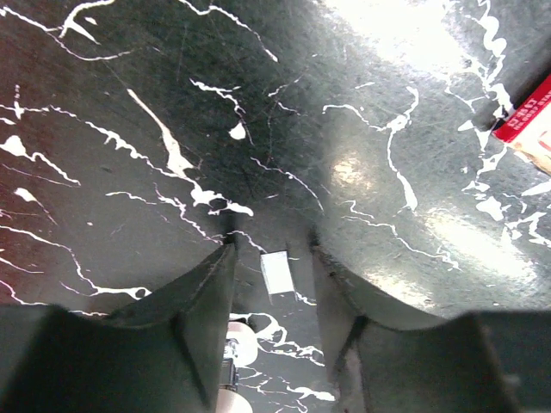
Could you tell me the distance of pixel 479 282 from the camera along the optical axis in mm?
166

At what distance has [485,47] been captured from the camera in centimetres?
10.8

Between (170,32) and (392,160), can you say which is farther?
(392,160)

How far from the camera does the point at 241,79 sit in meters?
0.112

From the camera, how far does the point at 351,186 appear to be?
13.5cm

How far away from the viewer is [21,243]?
146 millimetres

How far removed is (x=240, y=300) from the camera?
0.554 feet

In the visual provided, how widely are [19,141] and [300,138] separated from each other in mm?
103

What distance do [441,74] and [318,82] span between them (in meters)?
0.041

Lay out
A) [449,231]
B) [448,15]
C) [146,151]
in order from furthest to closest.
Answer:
[449,231], [146,151], [448,15]

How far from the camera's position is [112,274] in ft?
0.517

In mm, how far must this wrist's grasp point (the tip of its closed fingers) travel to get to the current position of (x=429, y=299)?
88

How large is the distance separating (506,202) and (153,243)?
0.502ft

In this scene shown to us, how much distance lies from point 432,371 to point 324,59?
0.317 feet

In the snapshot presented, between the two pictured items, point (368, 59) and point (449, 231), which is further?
point (449, 231)

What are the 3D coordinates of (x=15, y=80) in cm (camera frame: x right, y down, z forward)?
(-8.7, -4.3, 11.0)

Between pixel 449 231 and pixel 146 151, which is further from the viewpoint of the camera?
pixel 449 231

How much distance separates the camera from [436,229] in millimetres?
147

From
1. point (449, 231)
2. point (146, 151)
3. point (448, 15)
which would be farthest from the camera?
point (449, 231)

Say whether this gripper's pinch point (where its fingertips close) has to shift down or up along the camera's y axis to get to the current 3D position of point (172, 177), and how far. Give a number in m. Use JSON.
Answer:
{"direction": "up", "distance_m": 0.032}

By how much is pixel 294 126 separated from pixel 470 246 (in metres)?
0.101

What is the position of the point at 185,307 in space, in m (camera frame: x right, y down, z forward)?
(-0.021, 0.023, 0.077)

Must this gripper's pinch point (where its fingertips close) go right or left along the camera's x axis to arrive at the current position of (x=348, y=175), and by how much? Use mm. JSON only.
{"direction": "right", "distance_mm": 30}

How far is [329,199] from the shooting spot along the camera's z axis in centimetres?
13.8

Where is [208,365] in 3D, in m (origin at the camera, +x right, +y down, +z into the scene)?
(-0.018, 0.042, 0.089)

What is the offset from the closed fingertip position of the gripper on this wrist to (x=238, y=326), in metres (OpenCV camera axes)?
(-0.018, 0.041, 0.024)

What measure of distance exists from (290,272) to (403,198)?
61 mm
